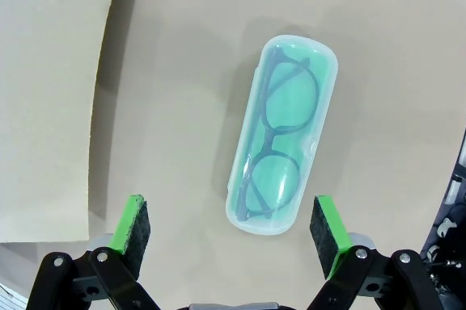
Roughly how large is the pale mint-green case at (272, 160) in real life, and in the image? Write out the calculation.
Physical size ≈ 16.7 cm
Endpoints: (253, 233), (305, 38)
Apparent size = √((305 − 253)² + (233 − 38)²) = 202 px
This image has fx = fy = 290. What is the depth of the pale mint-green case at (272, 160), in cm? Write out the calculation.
Depth = focal length × physical size ÷ apparent size = 290 × 16.7 ÷ 202 = 24.0 cm
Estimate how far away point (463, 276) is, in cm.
94.1
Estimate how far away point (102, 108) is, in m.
0.24
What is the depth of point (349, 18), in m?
0.23
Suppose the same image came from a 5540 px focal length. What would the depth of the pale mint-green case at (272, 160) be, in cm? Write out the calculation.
Depth = focal length × physical size ÷ apparent size = 5540 × 16.7 ÷ 202 = 458.0 cm
